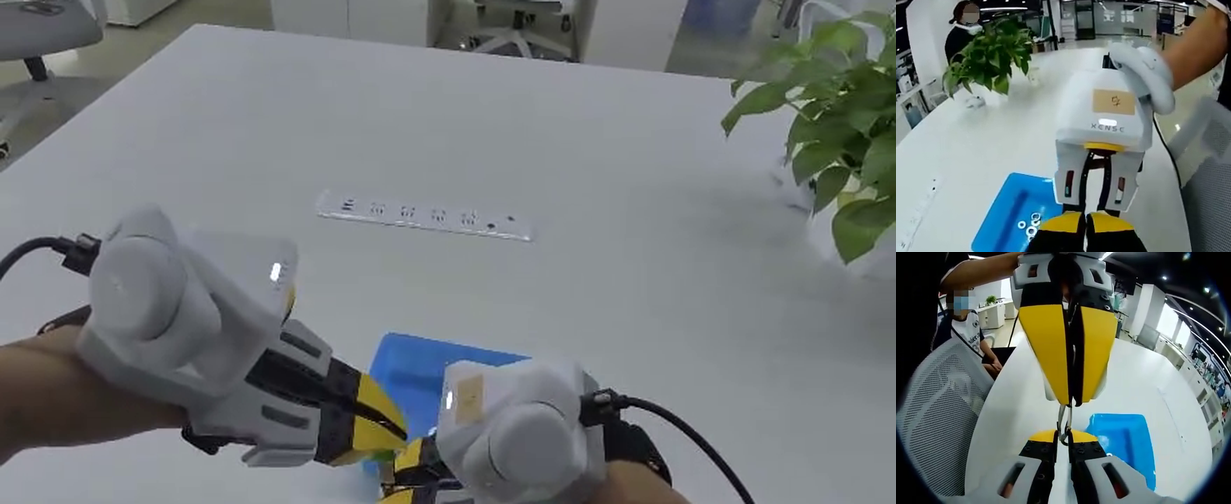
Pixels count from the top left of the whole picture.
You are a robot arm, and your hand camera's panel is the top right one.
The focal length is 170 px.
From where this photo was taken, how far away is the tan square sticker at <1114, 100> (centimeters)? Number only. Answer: 10.1
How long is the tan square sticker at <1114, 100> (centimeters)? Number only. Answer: 2.6
